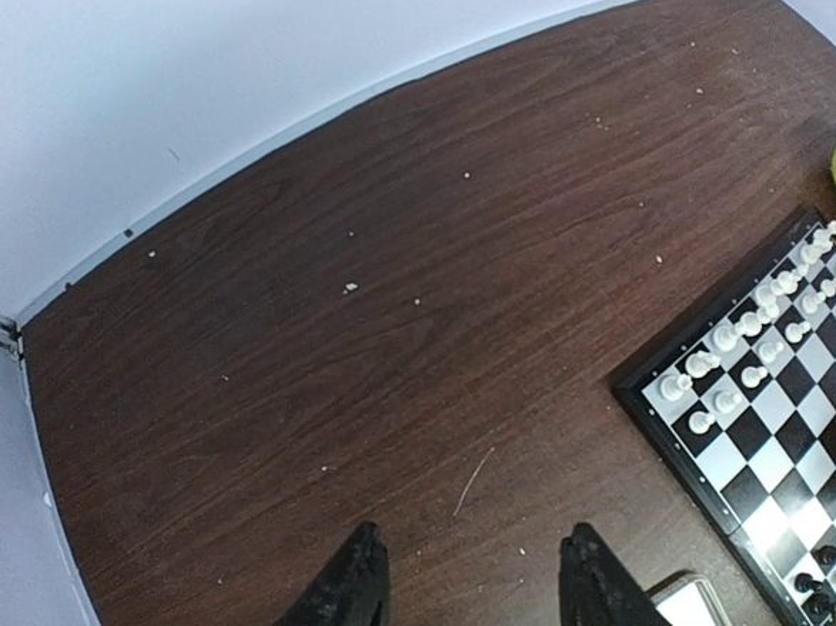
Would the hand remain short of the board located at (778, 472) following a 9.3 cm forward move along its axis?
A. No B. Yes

B.

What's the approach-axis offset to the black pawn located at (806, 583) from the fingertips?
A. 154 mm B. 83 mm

B.

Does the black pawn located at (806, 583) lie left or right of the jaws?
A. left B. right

B.

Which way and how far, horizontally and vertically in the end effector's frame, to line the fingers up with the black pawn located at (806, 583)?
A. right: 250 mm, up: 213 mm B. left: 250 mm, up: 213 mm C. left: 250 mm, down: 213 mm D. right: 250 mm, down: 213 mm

D.

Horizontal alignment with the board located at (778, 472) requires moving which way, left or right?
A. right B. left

A.

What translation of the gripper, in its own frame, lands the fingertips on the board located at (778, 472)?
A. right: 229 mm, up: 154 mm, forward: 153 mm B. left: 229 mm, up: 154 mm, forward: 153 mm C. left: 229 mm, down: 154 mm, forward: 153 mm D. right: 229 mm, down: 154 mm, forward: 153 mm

D.

